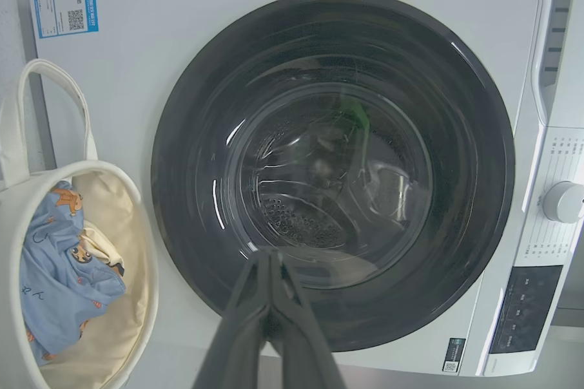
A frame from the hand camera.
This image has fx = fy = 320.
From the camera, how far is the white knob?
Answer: 39cm
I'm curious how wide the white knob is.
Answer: 5cm
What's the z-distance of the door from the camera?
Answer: 48cm
